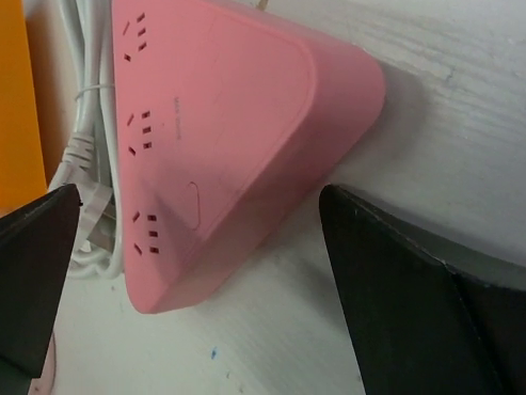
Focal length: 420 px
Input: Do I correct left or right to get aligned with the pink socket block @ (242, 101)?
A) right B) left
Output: A)
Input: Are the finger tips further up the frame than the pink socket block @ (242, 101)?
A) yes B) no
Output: B)
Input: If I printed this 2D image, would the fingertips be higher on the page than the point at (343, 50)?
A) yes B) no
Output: B)
